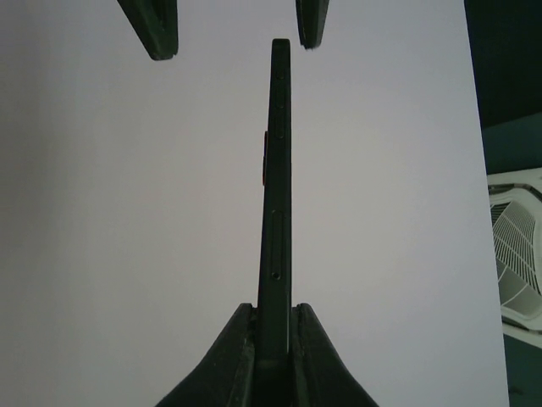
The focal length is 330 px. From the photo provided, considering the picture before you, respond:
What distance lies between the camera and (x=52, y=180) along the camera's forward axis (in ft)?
1.588

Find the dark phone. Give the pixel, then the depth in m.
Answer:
[274,212], 0.102 m

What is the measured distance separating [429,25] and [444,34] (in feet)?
0.104

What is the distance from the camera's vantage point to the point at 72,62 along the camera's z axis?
0.495 metres

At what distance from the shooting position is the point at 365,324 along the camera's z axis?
0.541 metres

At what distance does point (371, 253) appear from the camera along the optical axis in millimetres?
552

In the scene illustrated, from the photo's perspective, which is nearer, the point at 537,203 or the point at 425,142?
the point at 425,142

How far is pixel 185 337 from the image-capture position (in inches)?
20.22

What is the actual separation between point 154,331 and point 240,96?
1.299 feet

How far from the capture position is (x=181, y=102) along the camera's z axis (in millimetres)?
525

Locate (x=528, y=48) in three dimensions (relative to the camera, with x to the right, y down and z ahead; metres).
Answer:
(1.299, -0.772, 1.657)

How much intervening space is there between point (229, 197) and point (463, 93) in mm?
466

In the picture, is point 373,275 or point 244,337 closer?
point 244,337

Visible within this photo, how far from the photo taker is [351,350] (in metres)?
0.534

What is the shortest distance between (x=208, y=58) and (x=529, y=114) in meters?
2.117

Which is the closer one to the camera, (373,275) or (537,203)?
(373,275)

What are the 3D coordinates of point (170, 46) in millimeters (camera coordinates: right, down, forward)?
(-46, -72, 152)

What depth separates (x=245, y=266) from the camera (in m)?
0.534
